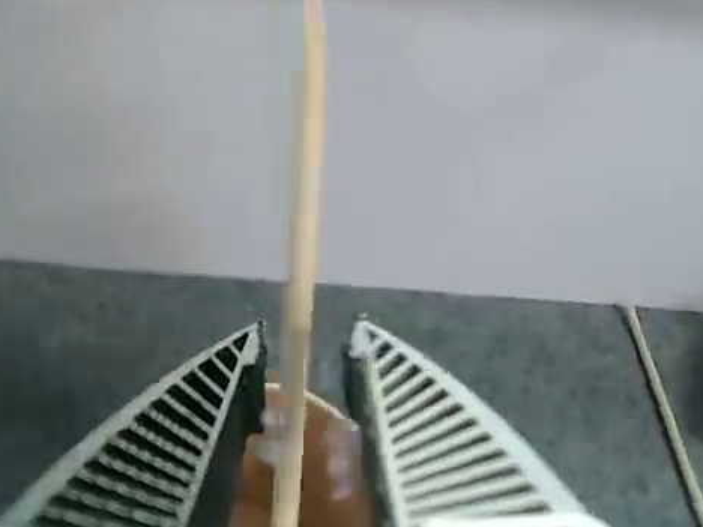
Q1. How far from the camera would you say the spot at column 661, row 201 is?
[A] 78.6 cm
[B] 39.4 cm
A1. B

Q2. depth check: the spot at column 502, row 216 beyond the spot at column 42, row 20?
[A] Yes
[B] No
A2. A

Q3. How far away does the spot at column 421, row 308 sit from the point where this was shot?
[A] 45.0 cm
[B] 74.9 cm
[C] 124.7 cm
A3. A

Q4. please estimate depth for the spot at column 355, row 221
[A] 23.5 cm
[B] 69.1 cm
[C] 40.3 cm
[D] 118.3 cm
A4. C

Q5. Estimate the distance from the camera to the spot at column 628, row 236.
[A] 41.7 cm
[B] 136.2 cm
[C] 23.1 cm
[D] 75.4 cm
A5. A

